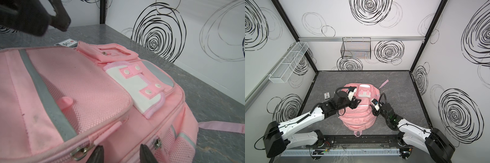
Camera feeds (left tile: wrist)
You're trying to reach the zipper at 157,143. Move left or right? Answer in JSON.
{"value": "right"}

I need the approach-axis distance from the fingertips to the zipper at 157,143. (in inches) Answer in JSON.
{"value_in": 1.1}

